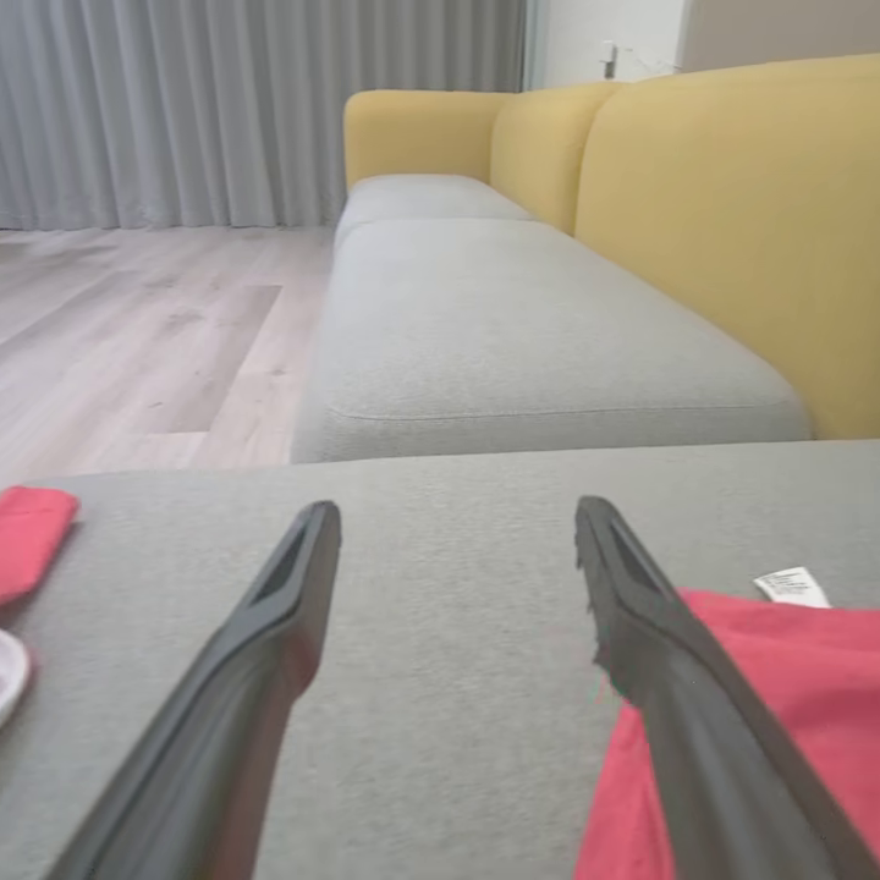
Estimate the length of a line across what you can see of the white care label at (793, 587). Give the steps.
Real size ≈ 3.1 cm
Edge pixels: (758, 587), (820, 587)
Size in the image = 820 - 758 = 62 px
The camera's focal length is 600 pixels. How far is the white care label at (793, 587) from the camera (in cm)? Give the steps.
Distance from the camera = focal length · real size / size in the image = 600 · 3.1 / 62 = 30.0 cm
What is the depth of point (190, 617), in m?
0.29
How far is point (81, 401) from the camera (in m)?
1.37
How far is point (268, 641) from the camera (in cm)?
7.7
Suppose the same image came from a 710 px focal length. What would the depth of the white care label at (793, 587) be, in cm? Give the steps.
Distance from the camera = focal length · real size / size in the image = 710 · 3.1 / 62 = 35.5 cm
